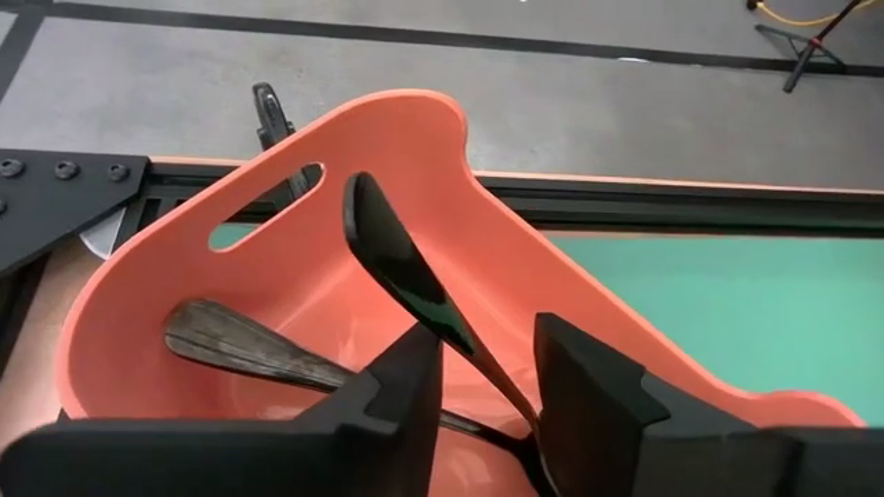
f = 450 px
Operator: Along the direction of approach, how far does the orange bin at x=286, y=276 lie ahead of the tips?
A) 0.10 m
B) 0.07 m
Robot: B) 0.07 m
Operator: how far left right up down to get on the black spoon at x=216, y=337
A) left by 0.09 m, down by 0.02 m
B) left by 0.09 m, up by 0.02 m
C) right by 0.09 m, up by 0.02 m
D) right by 0.09 m, down by 0.02 m
Robot: A) left by 0.09 m, down by 0.02 m
Operator: What's the along-axis gap between the gripper tips and the black spoon at x=216, y=337? Roughly is fine.
Robot: 0.04 m
